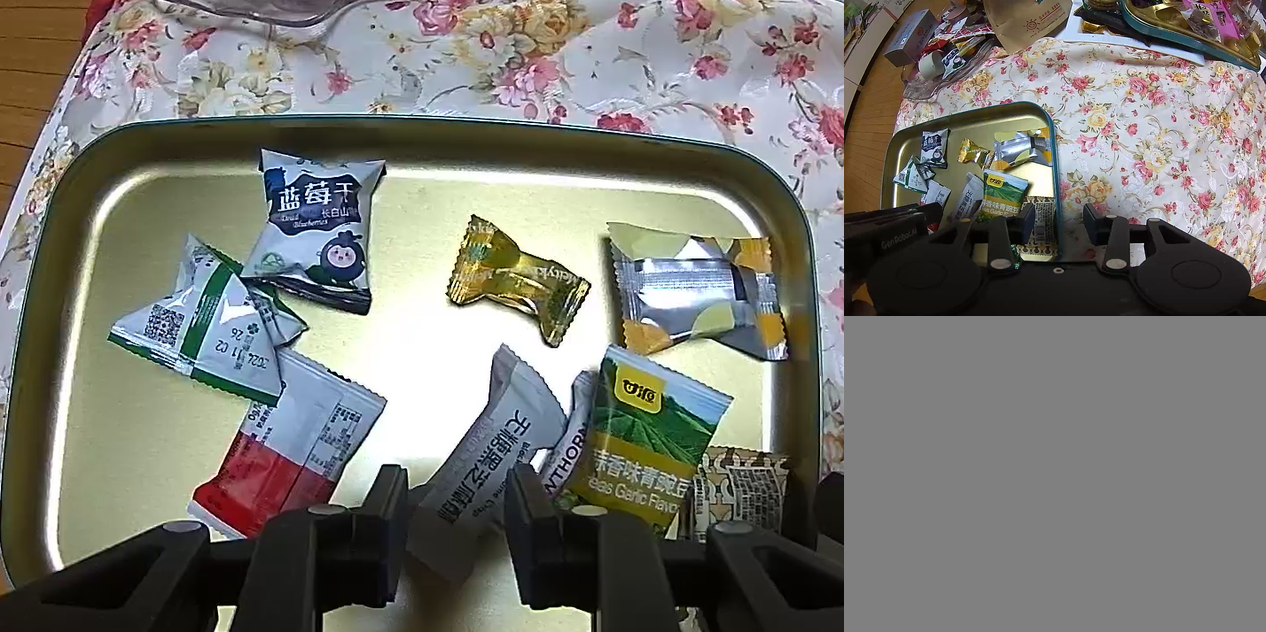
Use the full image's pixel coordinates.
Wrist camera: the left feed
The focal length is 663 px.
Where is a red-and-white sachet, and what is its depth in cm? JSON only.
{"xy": [282, 458], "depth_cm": 22.4}
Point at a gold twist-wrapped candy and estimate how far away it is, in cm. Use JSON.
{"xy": [516, 282], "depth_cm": 23.5}
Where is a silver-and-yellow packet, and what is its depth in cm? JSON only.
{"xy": [698, 291], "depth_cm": 22.9}
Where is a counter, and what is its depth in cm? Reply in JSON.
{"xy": [627, 42], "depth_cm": 25.3}
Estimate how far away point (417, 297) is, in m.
0.25
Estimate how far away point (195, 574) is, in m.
0.08
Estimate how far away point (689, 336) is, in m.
0.23
